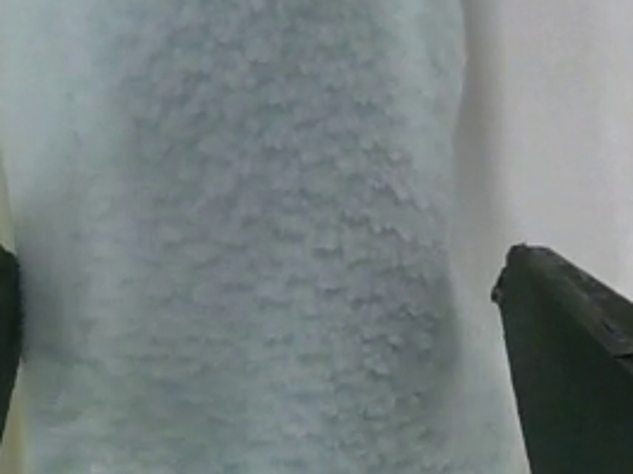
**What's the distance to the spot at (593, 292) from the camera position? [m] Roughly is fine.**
0.12 metres.

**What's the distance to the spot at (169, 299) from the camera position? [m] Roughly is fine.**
0.14 metres.

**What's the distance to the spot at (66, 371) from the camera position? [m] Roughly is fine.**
0.14 metres.

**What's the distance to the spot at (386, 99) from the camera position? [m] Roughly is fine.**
0.14 metres.

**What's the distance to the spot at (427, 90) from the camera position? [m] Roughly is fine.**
0.14 metres.

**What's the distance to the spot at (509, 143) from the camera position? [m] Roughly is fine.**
0.18 metres.

